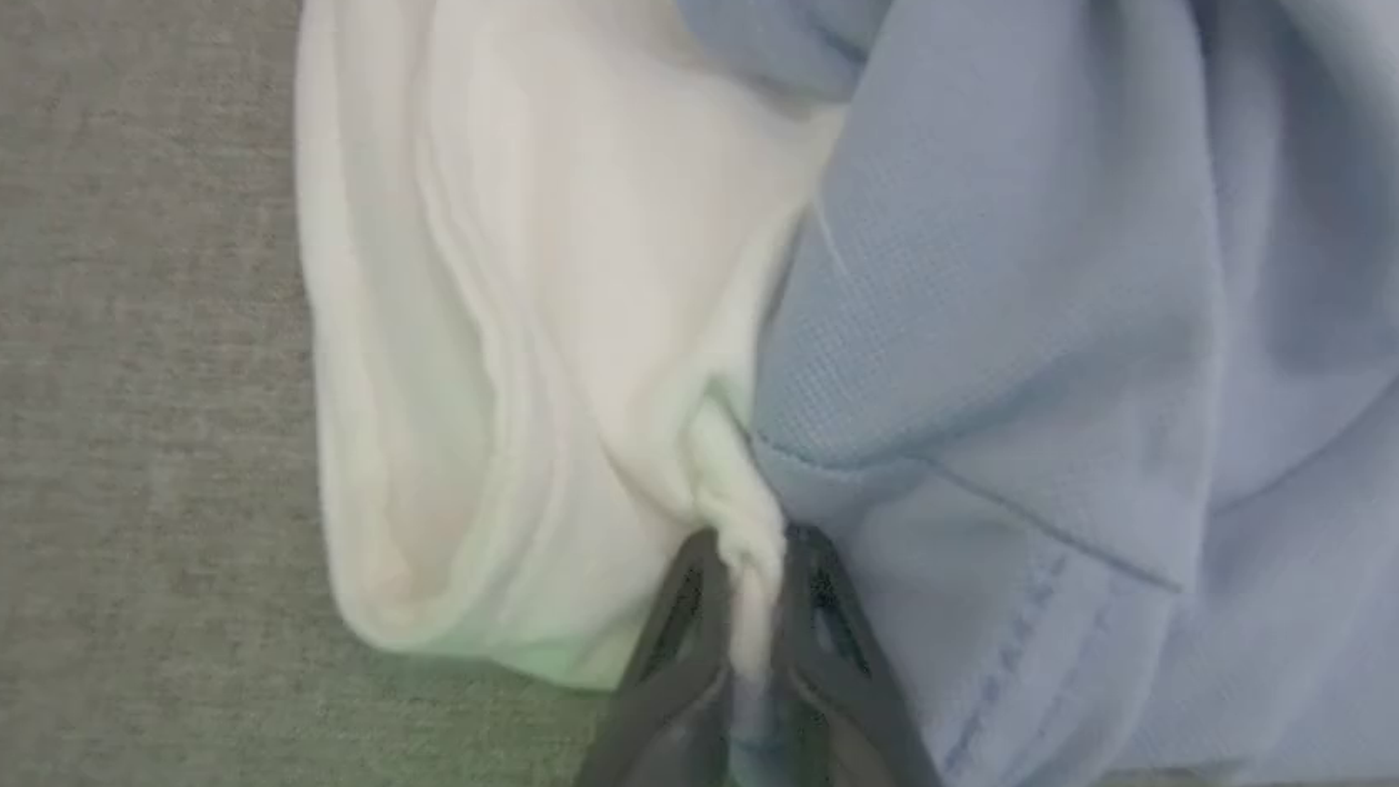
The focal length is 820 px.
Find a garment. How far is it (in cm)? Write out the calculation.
Location: (555, 181)
Edges: (311, 305), (764, 305)
Apparent size = 764 − 311 = 453 px
Physical size ≈ 5.7 cm
Depth = focal length × physical size / apparent size = 820 × 5.7 / 453 = 10.3 cm
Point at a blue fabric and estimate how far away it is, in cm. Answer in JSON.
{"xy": [1276, 415], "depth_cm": 10.0}
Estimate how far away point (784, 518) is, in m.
0.100
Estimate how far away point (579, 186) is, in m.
0.105
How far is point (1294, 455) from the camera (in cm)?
10.1
